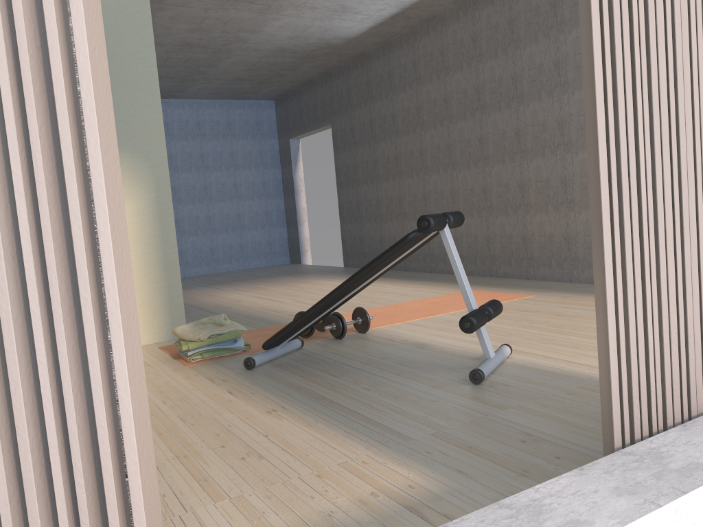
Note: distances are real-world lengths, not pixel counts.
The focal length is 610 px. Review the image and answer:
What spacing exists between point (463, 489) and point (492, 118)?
4.83m

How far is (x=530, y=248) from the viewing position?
571 cm

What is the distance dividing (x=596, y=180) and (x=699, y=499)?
62 cm

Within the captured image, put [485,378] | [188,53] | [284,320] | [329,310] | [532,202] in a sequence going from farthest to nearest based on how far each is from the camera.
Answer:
[188,53] > [532,202] > [284,320] > [329,310] > [485,378]

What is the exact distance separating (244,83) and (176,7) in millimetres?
3282

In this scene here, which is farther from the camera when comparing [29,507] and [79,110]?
[79,110]

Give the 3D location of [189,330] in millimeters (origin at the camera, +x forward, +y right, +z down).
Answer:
(3701, -987, 407)

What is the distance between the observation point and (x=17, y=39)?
70 centimetres

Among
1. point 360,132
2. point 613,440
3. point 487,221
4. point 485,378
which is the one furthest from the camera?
point 360,132

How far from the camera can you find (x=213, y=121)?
32.0 feet

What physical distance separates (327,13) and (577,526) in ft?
19.3

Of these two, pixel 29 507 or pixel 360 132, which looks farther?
pixel 360 132

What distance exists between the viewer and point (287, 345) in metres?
3.52

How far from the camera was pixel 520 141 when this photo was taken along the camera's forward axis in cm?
565

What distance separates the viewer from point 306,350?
11.7 ft

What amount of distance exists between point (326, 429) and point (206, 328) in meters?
1.68

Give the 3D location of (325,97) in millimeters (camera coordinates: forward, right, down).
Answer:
(8744, -380, -2381)

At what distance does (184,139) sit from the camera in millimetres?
9529

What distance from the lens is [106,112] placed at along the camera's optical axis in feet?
2.55

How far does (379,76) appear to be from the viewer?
749 cm

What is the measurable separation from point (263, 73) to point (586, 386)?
6.94 m

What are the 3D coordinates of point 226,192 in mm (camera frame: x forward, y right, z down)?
(9891, -2035, -1154)

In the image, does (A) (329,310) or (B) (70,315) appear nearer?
(B) (70,315)
